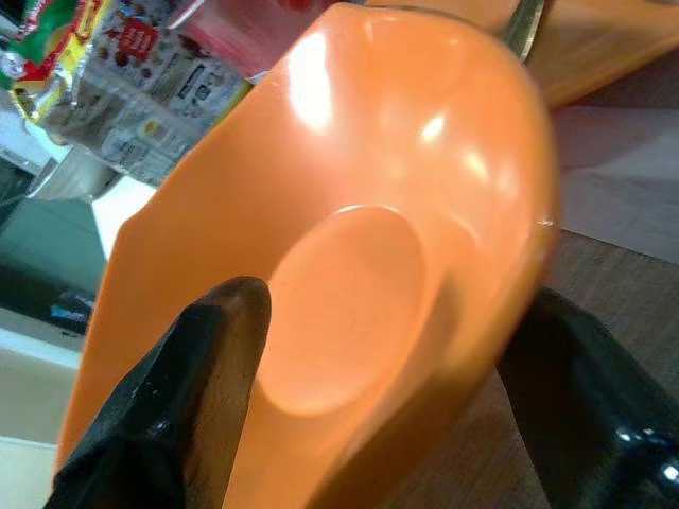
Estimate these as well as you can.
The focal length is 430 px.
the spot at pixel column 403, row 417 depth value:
69 millimetres
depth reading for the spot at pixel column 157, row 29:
326 millimetres
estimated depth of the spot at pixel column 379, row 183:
168 millimetres
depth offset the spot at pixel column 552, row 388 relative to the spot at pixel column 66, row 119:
-263 millimetres
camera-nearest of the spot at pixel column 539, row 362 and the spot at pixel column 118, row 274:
the spot at pixel column 539, row 362
